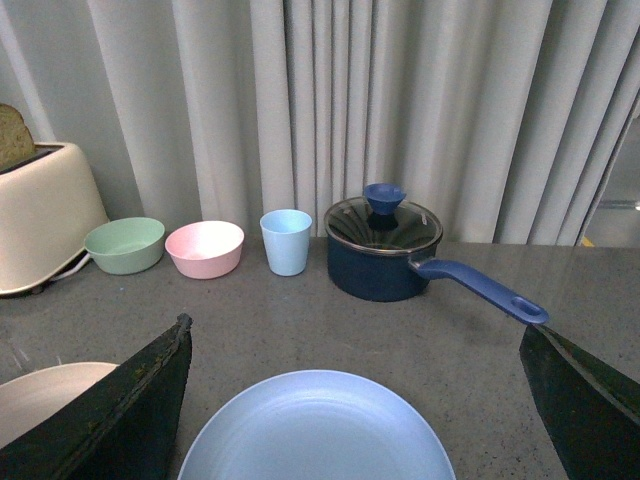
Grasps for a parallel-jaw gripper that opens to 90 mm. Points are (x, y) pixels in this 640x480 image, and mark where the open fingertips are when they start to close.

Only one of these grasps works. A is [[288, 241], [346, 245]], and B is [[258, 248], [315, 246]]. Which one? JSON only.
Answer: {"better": "B", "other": "blocked"}

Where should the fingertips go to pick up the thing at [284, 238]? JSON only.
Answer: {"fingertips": [[256, 248], [315, 248]]}

